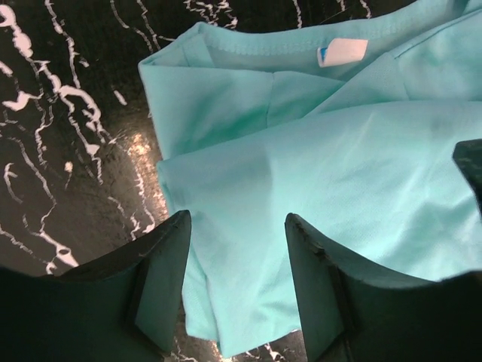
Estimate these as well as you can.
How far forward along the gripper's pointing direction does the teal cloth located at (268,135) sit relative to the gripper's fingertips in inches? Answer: 1.9 in.
